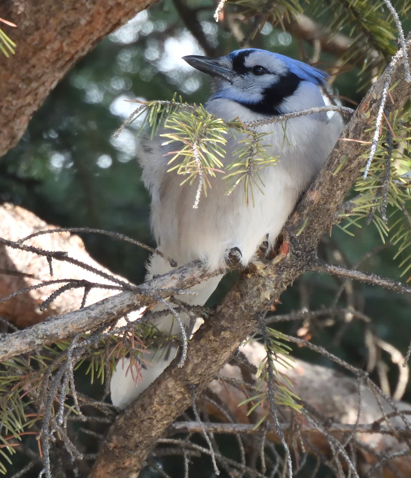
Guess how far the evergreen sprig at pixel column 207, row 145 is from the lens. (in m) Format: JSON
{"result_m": 0.465}
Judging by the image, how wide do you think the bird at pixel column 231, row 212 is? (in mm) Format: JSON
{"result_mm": 103}
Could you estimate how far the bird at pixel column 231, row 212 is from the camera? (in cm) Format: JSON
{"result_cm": 56.4}
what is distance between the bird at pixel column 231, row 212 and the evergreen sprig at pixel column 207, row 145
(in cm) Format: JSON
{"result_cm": 10.6}
